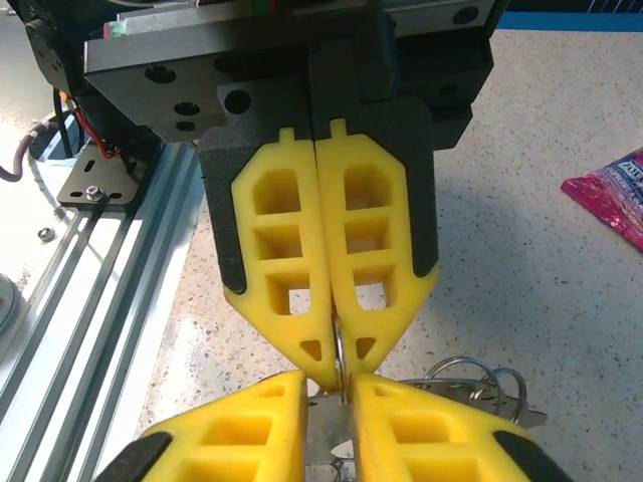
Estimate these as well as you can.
In the pointing direction, the distance still to close between the jaws and the red snack packet seen at <610, 191> is 24 cm.
The side offset from the fingertips to the red snack packet seen at <610, 191> works out to 24 cm to the right.
